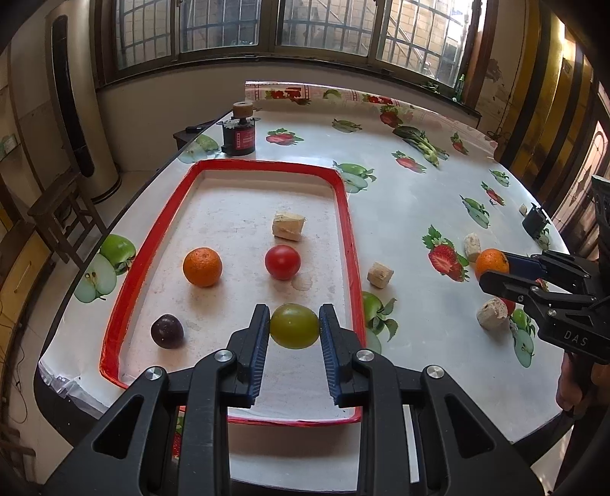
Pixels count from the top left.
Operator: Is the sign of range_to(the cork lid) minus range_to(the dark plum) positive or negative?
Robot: positive
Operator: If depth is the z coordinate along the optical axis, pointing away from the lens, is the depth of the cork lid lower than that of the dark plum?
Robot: no
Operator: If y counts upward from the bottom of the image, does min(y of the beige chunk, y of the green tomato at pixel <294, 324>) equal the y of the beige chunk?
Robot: no
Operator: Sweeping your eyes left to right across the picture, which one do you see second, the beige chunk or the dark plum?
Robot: the beige chunk
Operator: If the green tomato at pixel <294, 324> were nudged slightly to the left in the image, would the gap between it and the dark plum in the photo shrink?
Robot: yes
